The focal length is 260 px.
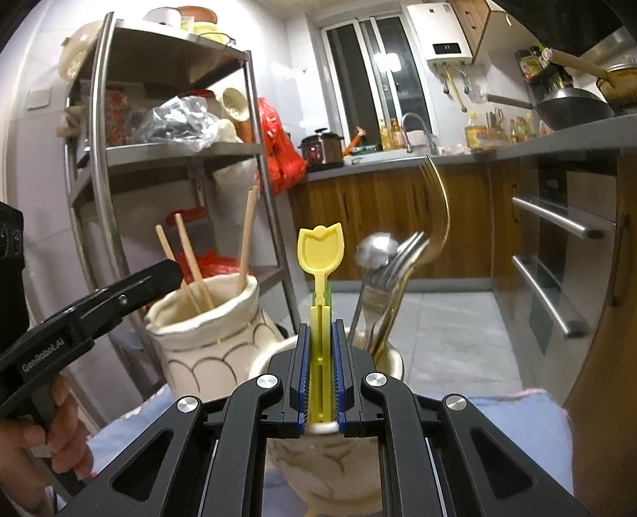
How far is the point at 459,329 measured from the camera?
41.59 inches

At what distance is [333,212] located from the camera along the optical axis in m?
1.532

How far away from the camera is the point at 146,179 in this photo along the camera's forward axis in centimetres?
73.8

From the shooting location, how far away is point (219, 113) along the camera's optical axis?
77.8 centimetres

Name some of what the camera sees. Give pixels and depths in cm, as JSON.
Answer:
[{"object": "round-headed metal utensil", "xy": [375, 250], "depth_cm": 15.3}, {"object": "small cream cup", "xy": [390, 359], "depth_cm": 12.0}, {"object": "yellow spoon", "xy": [321, 267], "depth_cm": 14.5}]

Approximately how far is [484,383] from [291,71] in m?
2.345

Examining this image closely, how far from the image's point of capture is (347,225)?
1.522 metres

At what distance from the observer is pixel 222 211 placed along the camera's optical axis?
102.2 cm

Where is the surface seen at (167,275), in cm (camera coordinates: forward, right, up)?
(12.6, -8.4, -0.9)

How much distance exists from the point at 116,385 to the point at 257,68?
1.852 meters

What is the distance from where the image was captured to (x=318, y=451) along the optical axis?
0.090 metres

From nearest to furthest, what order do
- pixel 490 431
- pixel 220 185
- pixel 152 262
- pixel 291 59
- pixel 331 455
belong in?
pixel 490 431 < pixel 331 455 < pixel 152 262 < pixel 220 185 < pixel 291 59

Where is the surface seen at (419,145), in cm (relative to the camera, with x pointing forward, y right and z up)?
(158.3, 69.2, 79.0)

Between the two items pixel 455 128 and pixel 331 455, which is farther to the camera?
pixel 455 128

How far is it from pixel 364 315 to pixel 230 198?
938mm

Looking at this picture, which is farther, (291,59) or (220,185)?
(291,59)

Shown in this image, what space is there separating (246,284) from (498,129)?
181.7cm

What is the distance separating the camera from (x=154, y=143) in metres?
0.432
